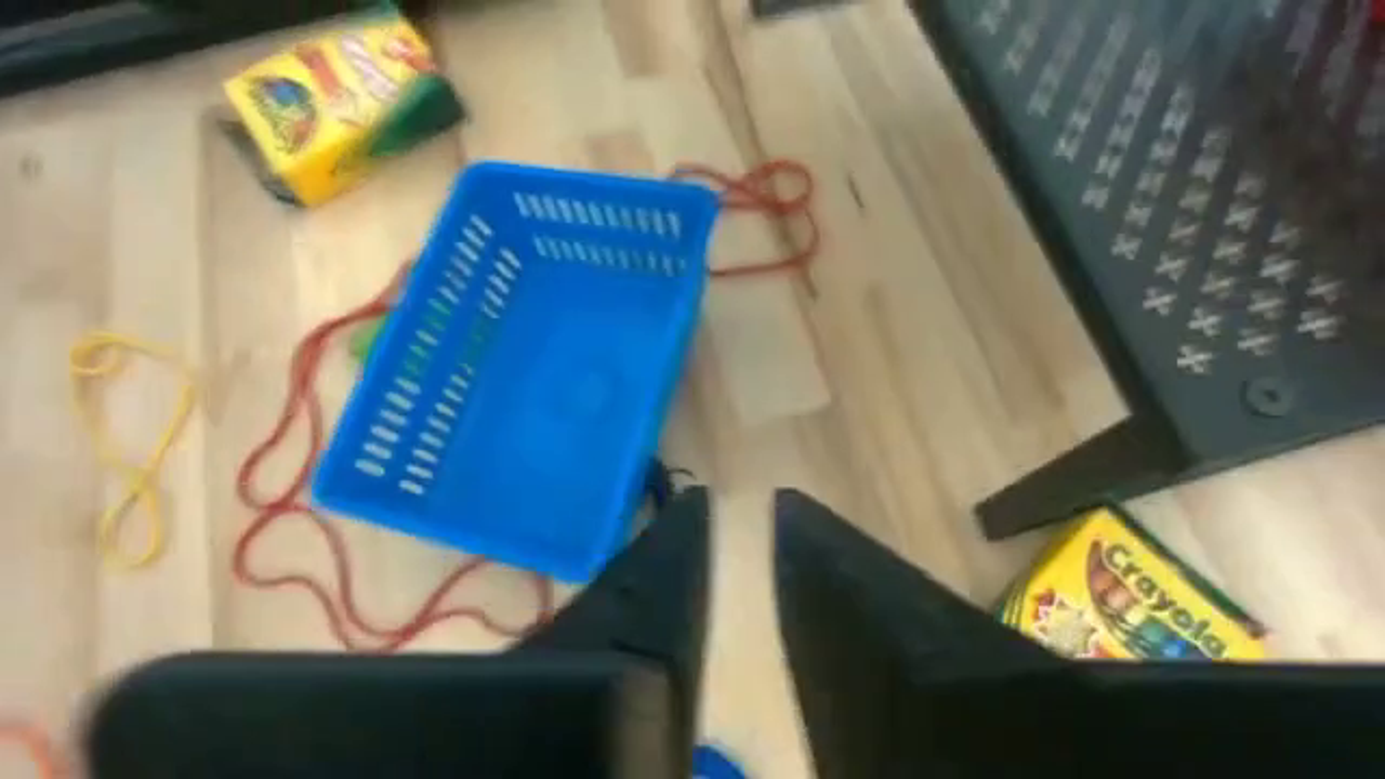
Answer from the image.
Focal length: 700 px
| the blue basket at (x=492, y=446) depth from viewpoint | 30.5 cm |
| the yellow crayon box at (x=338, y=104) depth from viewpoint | 34.4 cm |
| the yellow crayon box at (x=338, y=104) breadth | 7.5 cm |
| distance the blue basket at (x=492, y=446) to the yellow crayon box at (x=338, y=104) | 19.1 cm |
